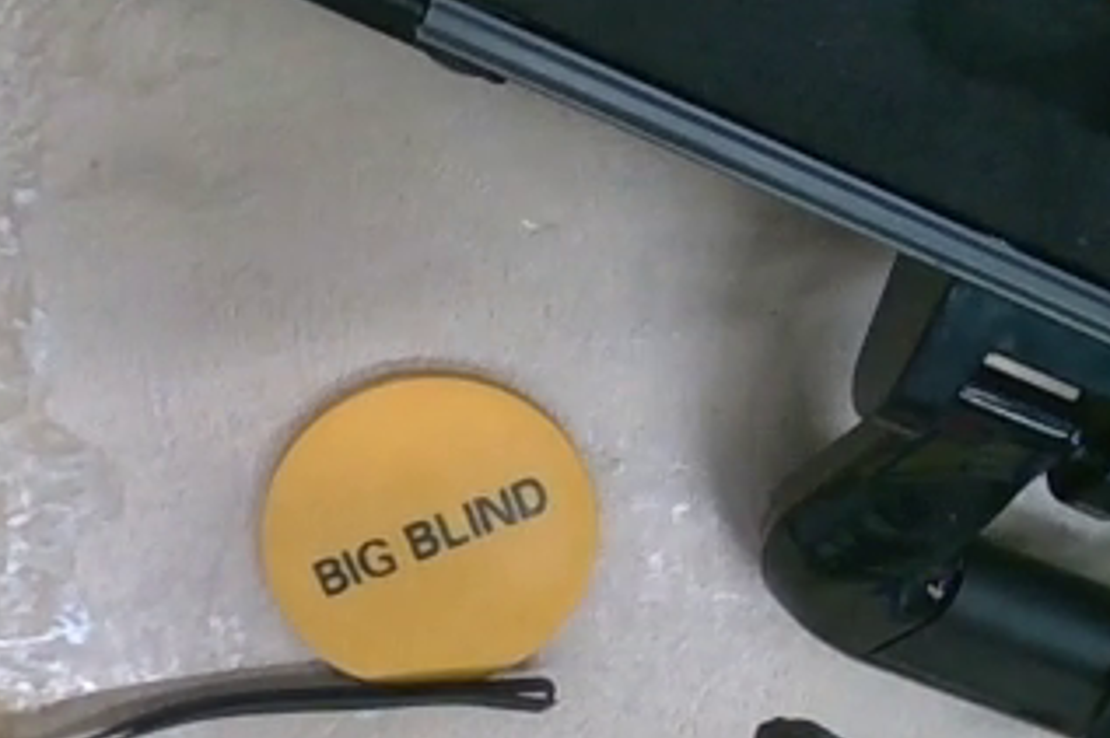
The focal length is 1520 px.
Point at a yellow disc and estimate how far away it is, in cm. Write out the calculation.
Pixel: (432, 512)
Endpoints: (264, 526), (597, 526)
Size in the image = 597 - 264 = 333 px
Physical size: about 4.7 cm
Distance from the camera = focal length * physical size / size in the image = 1520 * 4.7 / 333 = 21.5 cm
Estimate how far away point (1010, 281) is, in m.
0.154
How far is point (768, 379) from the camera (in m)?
0.213
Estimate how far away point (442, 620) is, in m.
0.220
